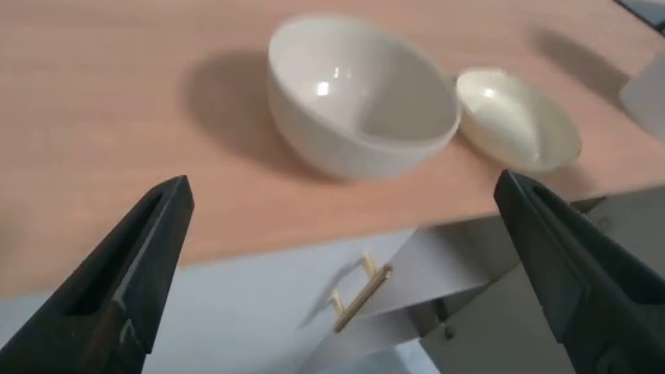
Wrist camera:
farther target (the surface at (480, 89), the surface at (55, 274)): The surface at (480, 89).
the surface at (526, 350) z distance from camera: 80 centimeters.
d(the surface at (113, 212), the surface at (526, 350)): 82 centimeters.
